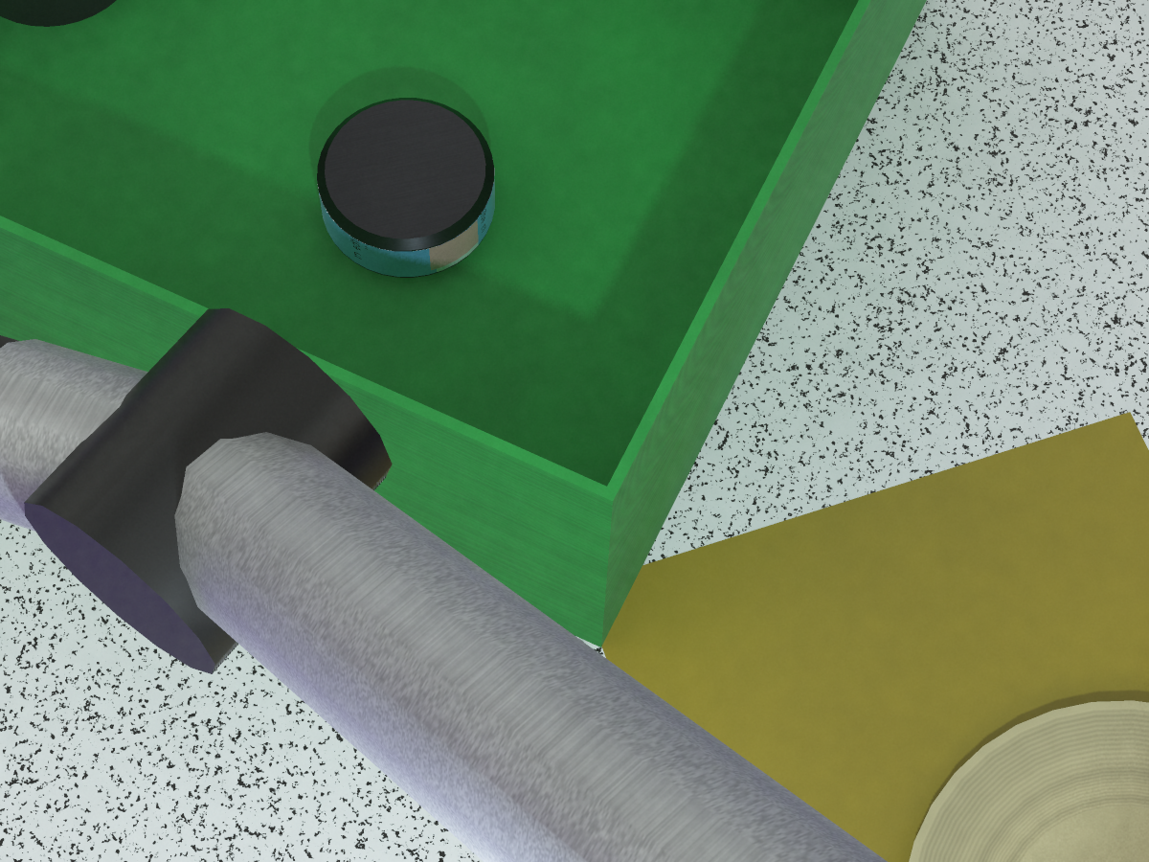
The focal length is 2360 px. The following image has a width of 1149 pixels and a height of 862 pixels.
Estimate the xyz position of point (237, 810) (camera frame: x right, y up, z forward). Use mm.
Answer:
(-147, -166, 1035)

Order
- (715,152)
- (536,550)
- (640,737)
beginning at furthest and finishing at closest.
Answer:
(715,152), (536,550), (640,737)

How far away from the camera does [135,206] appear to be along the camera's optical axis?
1158 mm

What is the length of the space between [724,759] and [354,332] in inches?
26.81

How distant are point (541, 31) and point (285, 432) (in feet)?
2.070

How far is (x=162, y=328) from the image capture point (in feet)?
3.204

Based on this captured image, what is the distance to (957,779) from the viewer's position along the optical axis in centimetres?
102.9

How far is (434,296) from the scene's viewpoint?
1.140m

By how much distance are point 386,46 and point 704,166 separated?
0.174m

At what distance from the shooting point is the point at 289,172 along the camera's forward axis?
1.167 meters

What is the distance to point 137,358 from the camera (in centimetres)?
102.1

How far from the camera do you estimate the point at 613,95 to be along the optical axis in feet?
3.900

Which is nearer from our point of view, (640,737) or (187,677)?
(640,737)

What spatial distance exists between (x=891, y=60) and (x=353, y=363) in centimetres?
31.2

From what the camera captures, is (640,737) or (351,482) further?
(351,482)

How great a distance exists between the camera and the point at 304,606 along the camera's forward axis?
0.549 meters

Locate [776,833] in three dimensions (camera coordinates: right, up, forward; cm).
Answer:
(3.8, -7.6, 44.7)
